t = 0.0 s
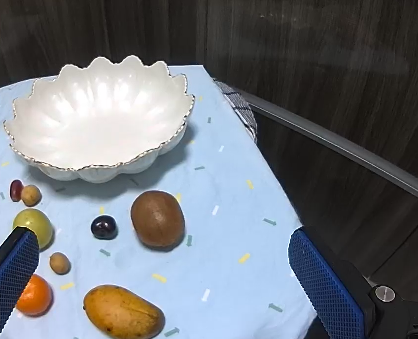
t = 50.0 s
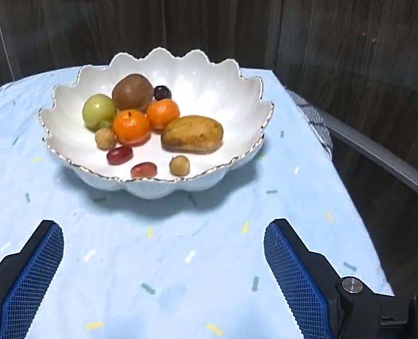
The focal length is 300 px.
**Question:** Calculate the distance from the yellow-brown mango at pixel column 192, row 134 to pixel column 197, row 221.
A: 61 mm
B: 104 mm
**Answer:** B

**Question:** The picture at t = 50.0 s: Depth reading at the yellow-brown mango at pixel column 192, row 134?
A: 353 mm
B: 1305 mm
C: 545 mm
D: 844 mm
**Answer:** A

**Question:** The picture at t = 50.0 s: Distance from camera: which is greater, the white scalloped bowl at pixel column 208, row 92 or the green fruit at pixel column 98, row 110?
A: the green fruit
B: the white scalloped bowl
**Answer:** B

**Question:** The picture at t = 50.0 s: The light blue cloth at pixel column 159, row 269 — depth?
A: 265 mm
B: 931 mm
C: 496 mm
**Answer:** A

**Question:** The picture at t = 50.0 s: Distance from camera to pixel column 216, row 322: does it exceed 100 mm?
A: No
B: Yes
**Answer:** B

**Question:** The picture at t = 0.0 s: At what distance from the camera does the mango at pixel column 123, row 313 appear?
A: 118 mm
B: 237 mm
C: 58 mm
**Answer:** B

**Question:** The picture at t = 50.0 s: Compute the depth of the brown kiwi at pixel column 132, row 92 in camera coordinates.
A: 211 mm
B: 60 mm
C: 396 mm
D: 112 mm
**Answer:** C

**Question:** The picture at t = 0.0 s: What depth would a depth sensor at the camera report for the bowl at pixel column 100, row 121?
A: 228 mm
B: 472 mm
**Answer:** B

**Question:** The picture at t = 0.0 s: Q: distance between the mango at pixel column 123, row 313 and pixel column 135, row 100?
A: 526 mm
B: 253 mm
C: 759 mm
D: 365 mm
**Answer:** D

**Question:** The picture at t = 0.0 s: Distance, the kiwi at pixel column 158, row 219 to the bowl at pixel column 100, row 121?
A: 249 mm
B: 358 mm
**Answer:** A

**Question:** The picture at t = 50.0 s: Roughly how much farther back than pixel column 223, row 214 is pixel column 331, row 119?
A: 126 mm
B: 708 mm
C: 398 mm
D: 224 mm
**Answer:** D

